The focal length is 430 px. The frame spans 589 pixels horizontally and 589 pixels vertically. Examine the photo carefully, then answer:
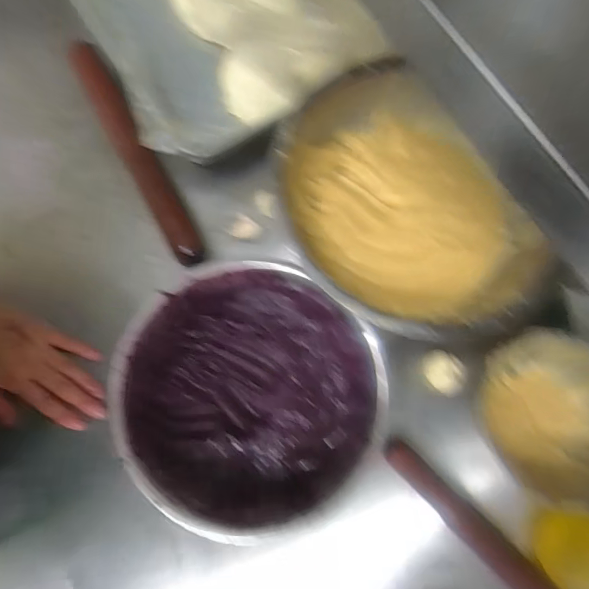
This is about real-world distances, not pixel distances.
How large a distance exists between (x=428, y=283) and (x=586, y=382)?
0.20m

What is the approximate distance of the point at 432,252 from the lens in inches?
20.39

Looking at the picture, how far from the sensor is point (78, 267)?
1.639 ft

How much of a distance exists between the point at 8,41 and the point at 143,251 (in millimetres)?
404

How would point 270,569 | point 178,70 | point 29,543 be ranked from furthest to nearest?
point 178,70, point 270,569, point 29,543

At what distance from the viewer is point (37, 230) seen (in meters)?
0.51

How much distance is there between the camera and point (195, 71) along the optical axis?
0.58 m

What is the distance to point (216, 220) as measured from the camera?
524mm

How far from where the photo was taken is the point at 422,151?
560 millimetres

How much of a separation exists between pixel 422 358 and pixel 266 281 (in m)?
0.19

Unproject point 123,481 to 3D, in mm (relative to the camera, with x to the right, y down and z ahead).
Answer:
(-177, 193, 436)

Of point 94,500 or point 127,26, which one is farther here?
point 127,26

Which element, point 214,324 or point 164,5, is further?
point 164,5

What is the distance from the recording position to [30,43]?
60.7 cm

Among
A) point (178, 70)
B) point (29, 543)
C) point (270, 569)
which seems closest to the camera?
point (29, 543)

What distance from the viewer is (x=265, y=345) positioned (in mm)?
473

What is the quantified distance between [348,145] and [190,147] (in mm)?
198

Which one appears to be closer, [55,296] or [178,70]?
[55,296]

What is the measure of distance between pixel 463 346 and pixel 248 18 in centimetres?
48.0

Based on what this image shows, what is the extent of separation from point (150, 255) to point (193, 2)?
0.36m

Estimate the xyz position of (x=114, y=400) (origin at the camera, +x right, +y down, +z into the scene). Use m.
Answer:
(-0.163, 0.096, 0.381)

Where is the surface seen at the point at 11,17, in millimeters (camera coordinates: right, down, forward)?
(-408, -399, 616)

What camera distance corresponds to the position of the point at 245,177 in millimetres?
559
